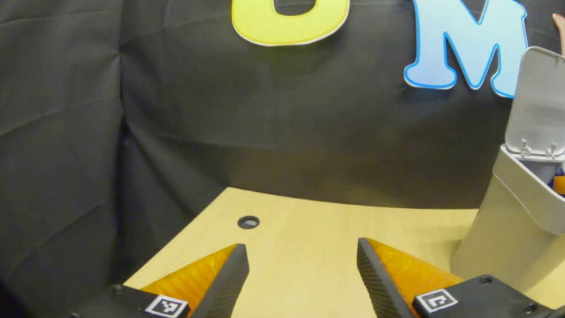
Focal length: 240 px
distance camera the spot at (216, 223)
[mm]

554 millimetres.

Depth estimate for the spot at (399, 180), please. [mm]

541 millimetres.

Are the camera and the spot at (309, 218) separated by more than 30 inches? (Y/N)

N.

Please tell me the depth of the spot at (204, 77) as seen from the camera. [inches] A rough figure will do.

23 inches.

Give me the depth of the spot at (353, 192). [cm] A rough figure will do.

59 centimetres.

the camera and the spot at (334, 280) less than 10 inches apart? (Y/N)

N.

